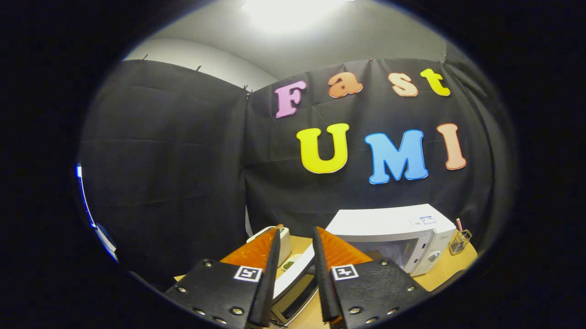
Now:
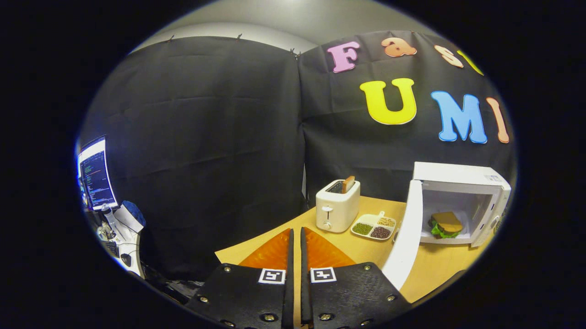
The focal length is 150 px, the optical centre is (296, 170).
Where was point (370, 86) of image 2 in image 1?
[305, 134]
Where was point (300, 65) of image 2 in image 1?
[248, 106]
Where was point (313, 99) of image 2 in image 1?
[255, 145]
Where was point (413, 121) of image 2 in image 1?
[344, 168]
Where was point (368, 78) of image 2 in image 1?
[305, 125]
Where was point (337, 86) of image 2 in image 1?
[277, 133]
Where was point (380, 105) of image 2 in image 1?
[313, 155]
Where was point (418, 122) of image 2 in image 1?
[350, 168]
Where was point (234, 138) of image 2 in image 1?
[179, 184]
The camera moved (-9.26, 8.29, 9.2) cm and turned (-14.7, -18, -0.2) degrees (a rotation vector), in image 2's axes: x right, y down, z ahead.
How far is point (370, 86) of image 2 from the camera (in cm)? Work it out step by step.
In image 1: (305, 134)
Lens distortion: too large to triangulate
Estimated depth ≈ 65.4 cm
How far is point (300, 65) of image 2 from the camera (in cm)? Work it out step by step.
In image 1: (248, 106)
Lens distortion: too large to triangulate
Estimated depth ≈ 94.5 cm
